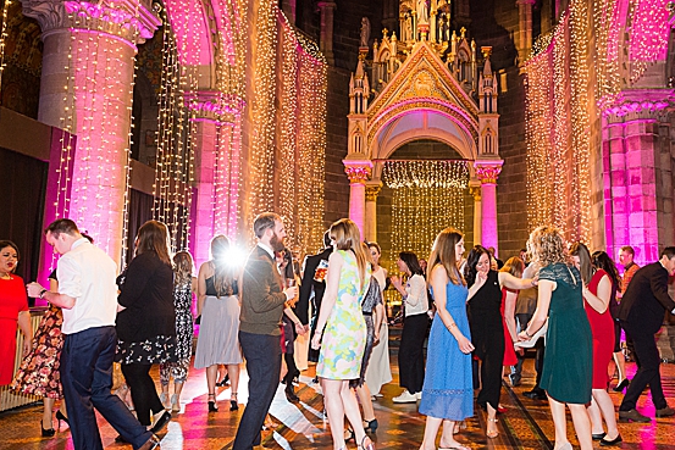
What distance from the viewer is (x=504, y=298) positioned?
20.6ft

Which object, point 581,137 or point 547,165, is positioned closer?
point 581,137

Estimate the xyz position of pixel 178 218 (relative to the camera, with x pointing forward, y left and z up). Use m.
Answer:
(11.23, 2.59, 0.11)

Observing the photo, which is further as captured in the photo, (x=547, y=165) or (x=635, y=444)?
(x=547, y=165)

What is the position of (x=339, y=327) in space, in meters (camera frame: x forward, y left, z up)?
(4.00, -0.02, -0.61)

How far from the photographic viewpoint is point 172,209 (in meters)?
11.3

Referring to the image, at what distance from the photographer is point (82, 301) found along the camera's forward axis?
389 centimetres

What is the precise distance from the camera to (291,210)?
578 inches

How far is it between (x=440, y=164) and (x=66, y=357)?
13.7 meters

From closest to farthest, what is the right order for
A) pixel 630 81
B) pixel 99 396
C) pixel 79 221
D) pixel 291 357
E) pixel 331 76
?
pixel 99 396 → pixel 291 357 → pixel 79 221 → pixel 630 81 → pixel 331 76

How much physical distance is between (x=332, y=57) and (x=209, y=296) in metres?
12.4

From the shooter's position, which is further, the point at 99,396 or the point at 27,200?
the point at 27,200

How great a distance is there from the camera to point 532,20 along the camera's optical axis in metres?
16.5

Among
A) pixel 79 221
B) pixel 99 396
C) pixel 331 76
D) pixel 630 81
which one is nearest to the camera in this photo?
pixel 99 396

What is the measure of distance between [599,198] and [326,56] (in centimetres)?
872

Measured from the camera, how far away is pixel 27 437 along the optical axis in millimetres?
5097

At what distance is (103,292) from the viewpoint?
3.93m

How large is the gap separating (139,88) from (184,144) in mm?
4084

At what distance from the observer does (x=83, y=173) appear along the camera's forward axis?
7.39 meters

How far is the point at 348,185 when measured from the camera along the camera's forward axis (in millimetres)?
17505

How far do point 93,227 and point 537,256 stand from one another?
5.07 meters

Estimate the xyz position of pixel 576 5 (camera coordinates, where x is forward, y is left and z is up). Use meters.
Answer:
(11.88, -4.48, 4.12)

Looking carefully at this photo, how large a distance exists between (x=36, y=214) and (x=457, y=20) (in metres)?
13.3
